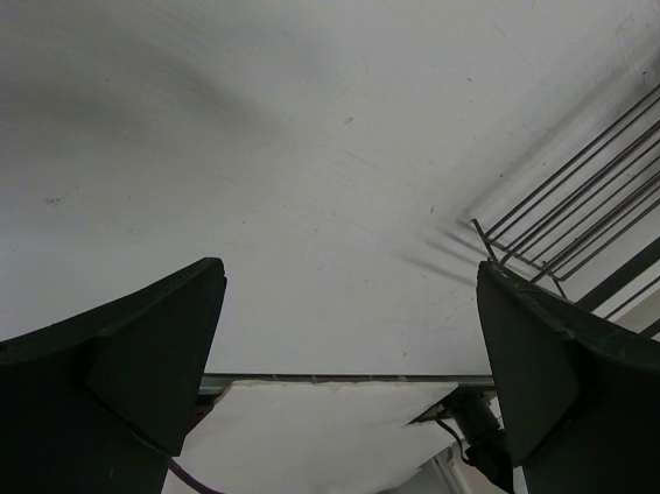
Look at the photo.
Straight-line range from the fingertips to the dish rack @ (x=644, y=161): 396mm.
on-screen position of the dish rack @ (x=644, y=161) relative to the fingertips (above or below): Above.
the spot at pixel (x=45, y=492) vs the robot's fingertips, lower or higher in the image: Lower.
